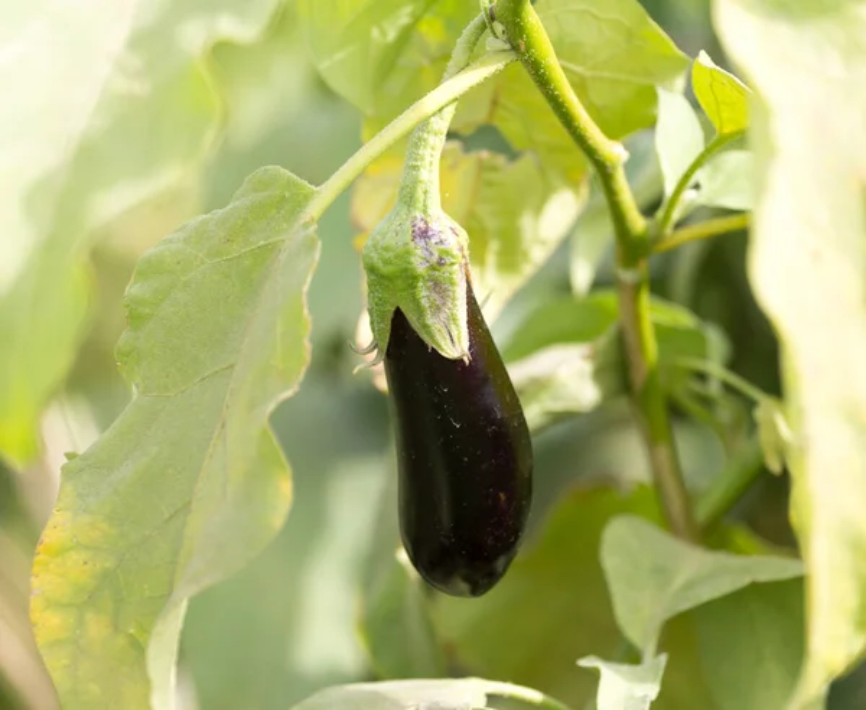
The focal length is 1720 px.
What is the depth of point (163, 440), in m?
0.588
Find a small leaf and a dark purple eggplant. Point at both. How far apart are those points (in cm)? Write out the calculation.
Small leaf: at (178, 449), depth ≈ 58.5 cm
Dark purple eggplant: at (459, 456), depth ≈ 61.7 cm
Gap in the image plane ≈ 9.6 cm
Depth gap = 61.7 - 58.5 = 3.2 cm
Straight-line distance = √(gap in the image plane² + depth gap²) = √(9.6² + 3.2²) = 10.1 cm
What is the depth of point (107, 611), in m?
0.598
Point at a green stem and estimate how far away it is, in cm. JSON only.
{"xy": [406, 127], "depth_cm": 57.9}
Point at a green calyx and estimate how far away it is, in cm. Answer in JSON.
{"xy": [423, 240], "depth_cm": 59.0}
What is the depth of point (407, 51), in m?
0.726
